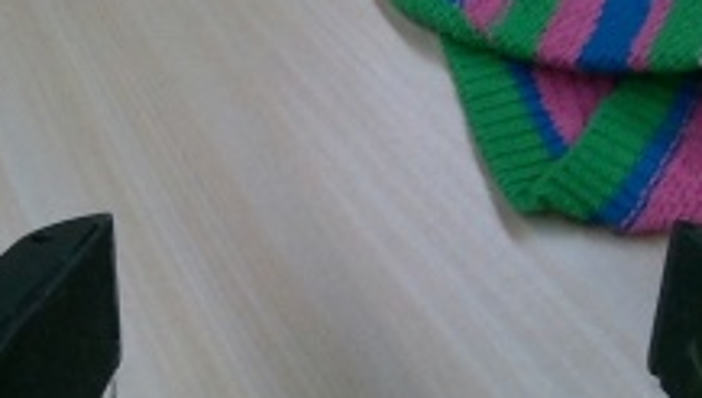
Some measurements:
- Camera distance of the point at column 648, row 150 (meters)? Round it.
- About 0.20 m.
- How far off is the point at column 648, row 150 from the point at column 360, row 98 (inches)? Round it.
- Looks like 3 in.
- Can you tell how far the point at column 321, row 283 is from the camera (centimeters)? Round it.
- Depth: 19 cm.
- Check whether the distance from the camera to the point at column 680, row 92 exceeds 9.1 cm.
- Yes.
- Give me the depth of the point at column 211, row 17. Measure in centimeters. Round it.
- 23 cm.
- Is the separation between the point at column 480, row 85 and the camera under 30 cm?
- Yes.
